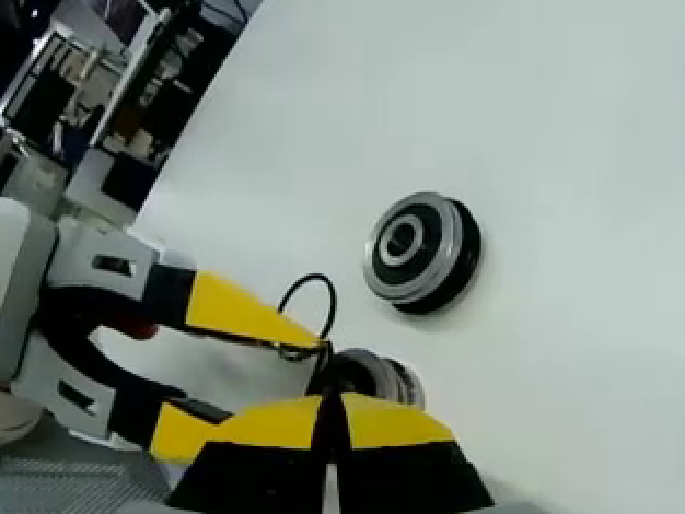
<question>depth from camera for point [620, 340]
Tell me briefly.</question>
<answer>Maybe 10.9 cm.</answer>
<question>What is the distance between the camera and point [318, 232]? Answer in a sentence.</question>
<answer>It's 24.1 cm away.</answer>
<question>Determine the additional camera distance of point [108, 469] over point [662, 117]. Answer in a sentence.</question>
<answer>It's 14.6 cm deeper.</answer>
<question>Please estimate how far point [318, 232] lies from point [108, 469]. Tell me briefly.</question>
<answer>~21.7 cm</answer>
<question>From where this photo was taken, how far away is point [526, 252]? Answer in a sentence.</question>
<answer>I'd say 14.4 cm.</answer>
